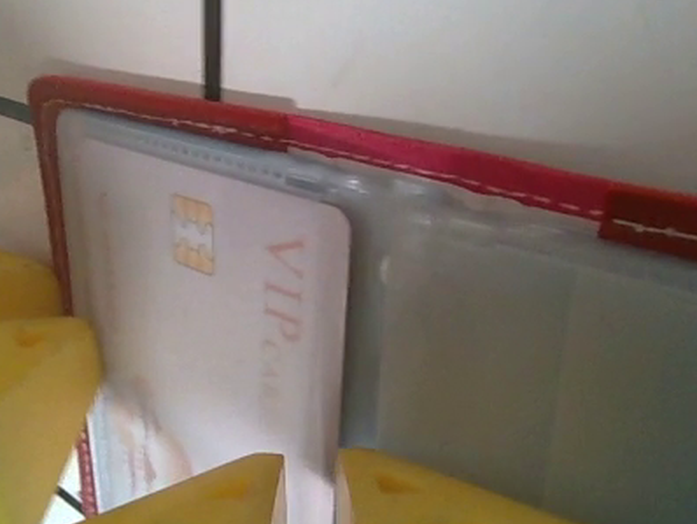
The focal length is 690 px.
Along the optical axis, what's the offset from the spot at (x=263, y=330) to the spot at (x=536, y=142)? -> -1.0 in.
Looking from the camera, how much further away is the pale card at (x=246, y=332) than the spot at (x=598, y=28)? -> 1.4 in.
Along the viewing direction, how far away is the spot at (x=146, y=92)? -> 4.2 in.
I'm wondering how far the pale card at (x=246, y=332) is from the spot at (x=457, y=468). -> 1.4 in.
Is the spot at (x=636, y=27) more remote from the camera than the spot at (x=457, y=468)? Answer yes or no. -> No.
